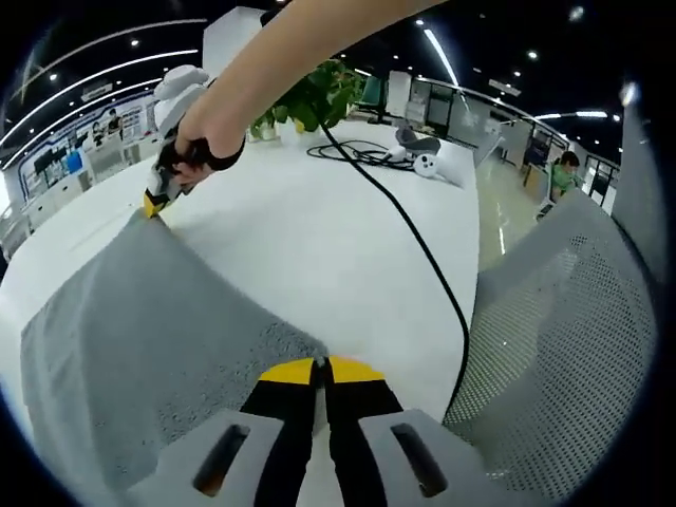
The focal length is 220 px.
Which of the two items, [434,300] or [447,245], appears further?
[447,245]

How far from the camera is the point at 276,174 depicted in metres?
0.426

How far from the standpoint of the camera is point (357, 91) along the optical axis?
1.943ft

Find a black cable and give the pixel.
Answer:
(415, 233)

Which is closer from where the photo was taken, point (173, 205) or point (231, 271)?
point (231, 271)

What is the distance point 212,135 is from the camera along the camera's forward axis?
14.7 cm

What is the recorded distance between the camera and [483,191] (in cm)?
285.9

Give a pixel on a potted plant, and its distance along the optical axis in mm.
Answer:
(312, 97), 509 mm

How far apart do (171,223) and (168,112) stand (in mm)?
179

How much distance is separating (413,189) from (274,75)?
1.226ft

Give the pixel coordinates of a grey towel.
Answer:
(137,338)

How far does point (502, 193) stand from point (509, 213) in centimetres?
94.5

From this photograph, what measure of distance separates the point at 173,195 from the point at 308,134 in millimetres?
535

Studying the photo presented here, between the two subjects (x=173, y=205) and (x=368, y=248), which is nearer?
(x=368, y=248)

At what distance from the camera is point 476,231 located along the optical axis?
31.8 centimetres

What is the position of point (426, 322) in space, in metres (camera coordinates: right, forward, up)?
(0.085, 0.181, -0.059)

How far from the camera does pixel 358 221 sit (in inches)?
11.86

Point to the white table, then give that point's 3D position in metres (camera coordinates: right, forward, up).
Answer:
[317,232], at (-0.017, 0.274, 0.029)

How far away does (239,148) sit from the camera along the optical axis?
0.587 feet

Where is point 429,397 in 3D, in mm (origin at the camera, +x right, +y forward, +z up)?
(72, 128, -103)

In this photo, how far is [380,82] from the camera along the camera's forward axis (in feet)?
4.383
